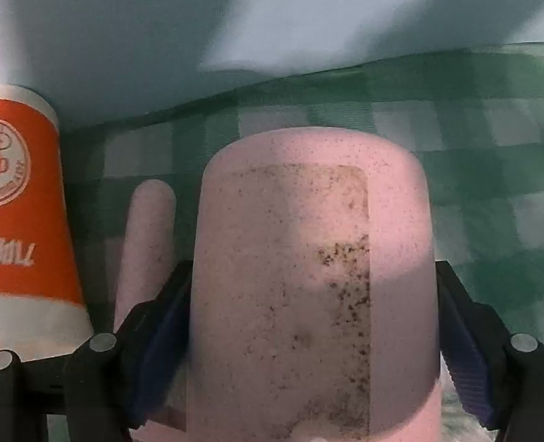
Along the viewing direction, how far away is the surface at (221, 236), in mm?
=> About 94mm from the camera.
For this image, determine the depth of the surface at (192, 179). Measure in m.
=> I'd say 0.181m.
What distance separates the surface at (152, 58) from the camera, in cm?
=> The surface at (152, 58) sits about 14.6cm away.
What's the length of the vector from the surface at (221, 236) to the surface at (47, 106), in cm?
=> Best guess: 12.4cm.
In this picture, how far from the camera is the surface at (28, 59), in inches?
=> Maybe 4.7in.
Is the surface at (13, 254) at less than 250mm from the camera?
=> Yes.
